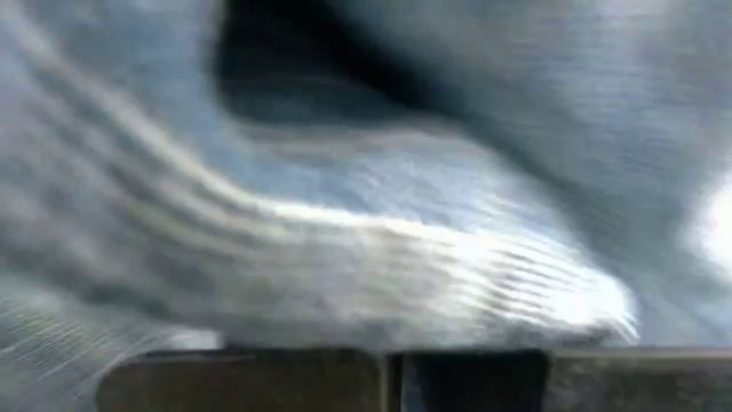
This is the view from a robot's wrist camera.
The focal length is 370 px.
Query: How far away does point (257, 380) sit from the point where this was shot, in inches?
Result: 1.4 in.
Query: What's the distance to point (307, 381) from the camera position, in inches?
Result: 1.4 in.
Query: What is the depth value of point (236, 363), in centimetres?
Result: 3.5 cm.
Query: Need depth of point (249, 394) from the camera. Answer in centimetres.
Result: 3.6 cm.
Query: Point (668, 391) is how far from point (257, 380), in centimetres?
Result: 4.0 cm.
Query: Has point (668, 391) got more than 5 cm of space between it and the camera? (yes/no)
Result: No.
